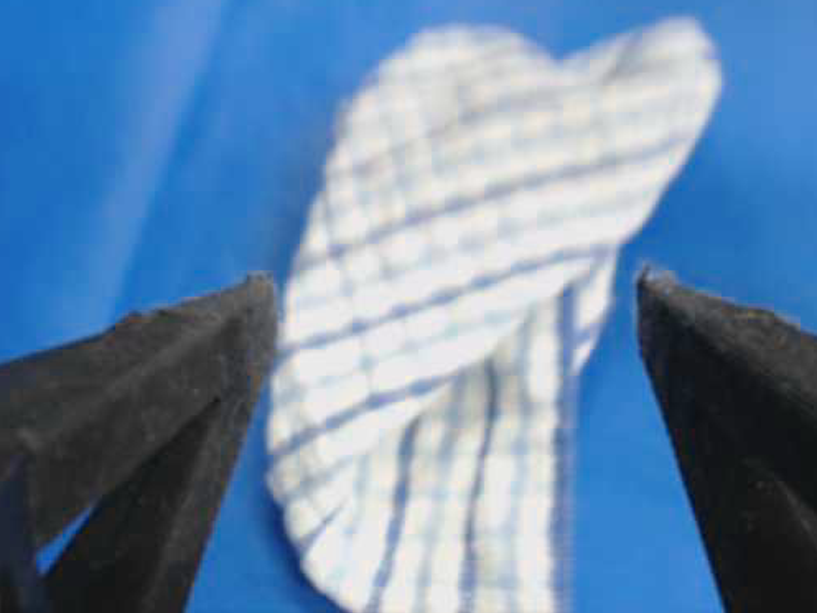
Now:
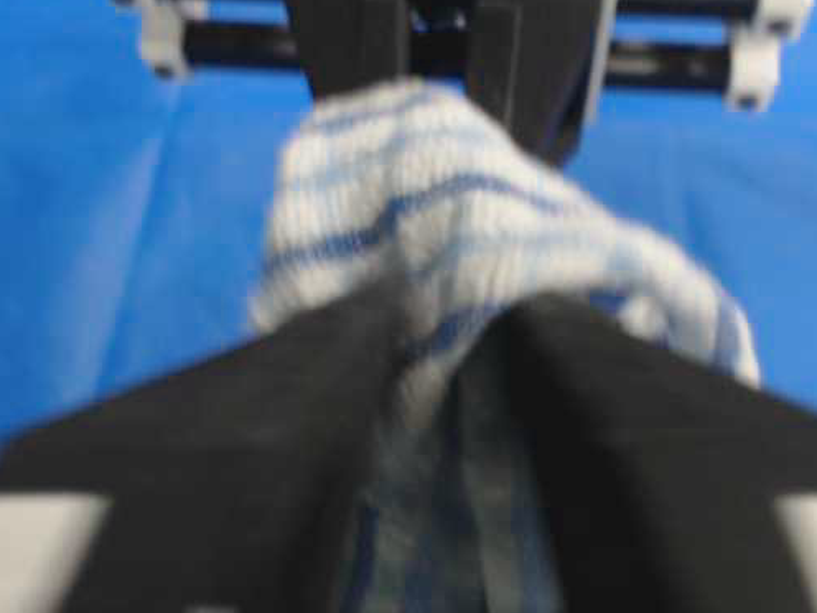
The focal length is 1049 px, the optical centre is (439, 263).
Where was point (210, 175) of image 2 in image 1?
out of view
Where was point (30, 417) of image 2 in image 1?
on the gripper
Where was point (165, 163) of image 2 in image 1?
out of view
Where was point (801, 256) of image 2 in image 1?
out of view
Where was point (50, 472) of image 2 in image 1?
on the gripper
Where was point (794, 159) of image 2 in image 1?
out of view
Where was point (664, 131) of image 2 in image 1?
out of view
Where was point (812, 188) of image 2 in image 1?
out of view
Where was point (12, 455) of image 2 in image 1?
on the gripper
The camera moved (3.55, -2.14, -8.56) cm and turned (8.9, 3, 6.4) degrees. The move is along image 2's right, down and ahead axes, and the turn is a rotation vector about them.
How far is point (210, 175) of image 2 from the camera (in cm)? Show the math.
Match in image 1: out of view, so can't triangulate
Depth ≈ 53.2 cm
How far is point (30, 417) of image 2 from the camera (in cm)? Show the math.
Match in image 1: it moves with the camera, so can't triangulate
Depth ≈ 10.0 cm
